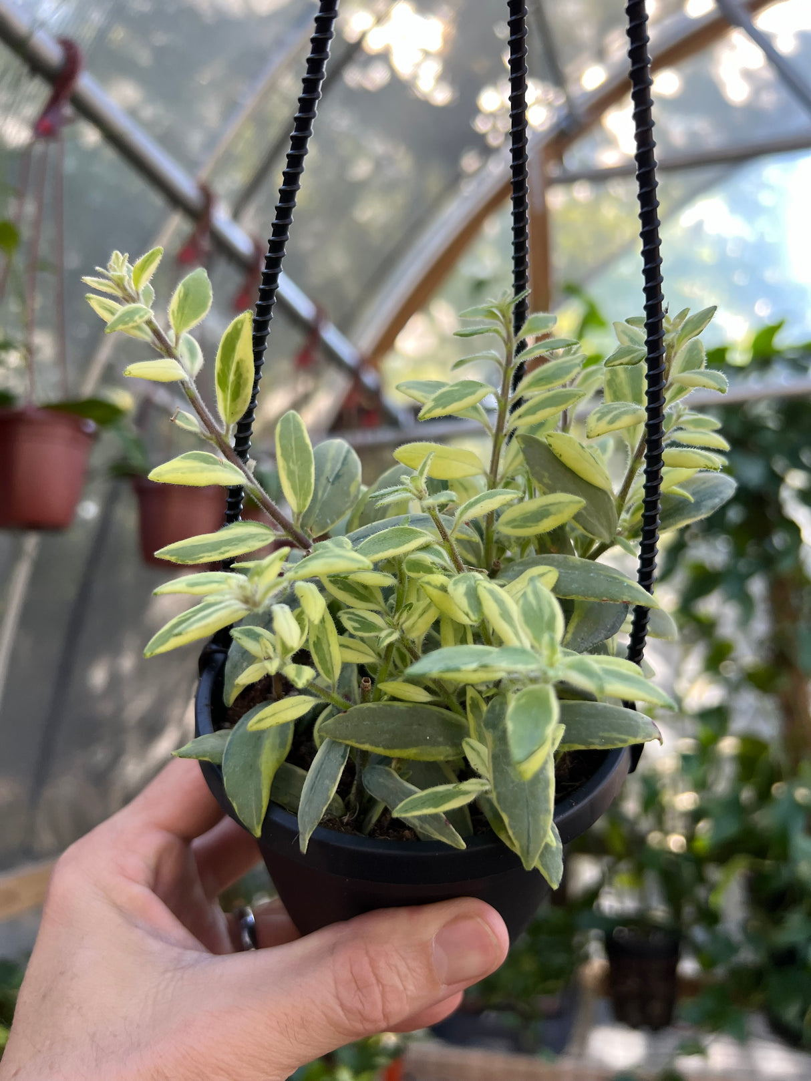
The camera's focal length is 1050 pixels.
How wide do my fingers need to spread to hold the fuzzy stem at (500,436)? Approximately 3 mm
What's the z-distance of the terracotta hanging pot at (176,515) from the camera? Approximately 864 mm
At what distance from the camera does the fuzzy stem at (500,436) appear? Approximately 279 mm
